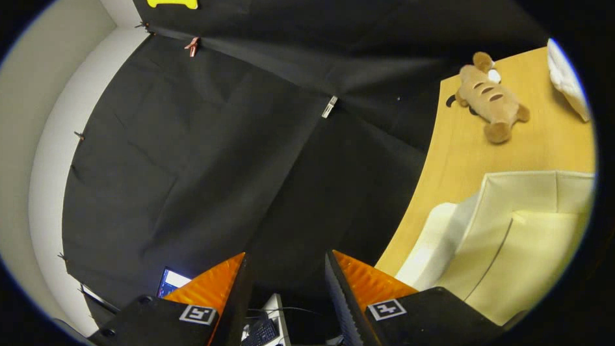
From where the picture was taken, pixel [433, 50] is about 44cm away.
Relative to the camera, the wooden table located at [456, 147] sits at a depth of 42cm.
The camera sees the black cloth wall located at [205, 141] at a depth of 78cm.
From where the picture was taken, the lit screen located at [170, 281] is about 60cm away.
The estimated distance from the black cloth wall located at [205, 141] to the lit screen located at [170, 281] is 68cm.
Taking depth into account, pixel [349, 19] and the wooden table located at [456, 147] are 50cm apart.
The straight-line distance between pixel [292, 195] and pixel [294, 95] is 48cm.
